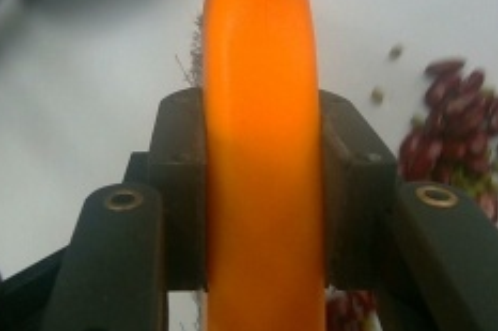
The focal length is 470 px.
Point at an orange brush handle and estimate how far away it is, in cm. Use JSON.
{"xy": [266, 276], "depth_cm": 7.8}
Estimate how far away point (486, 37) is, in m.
0.191
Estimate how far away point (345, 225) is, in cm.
7.5
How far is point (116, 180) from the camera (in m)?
0.225
